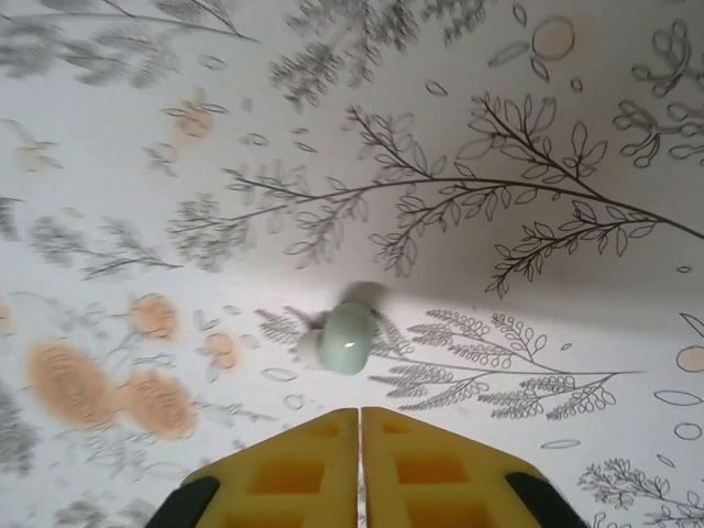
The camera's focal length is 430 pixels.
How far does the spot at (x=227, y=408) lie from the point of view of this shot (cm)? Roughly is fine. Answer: The spot at (x=227, y=408) sits about 15 centimeters away.
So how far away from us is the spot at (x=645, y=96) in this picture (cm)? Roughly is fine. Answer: 10 centimeters.
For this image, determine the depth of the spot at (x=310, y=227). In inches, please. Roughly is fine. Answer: About 5 inches from the camera.
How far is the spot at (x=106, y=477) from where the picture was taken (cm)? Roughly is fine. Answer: It's about 18 centimeters away.
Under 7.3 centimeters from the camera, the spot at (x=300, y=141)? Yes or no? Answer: No
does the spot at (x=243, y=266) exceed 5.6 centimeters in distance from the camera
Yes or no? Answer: Yes
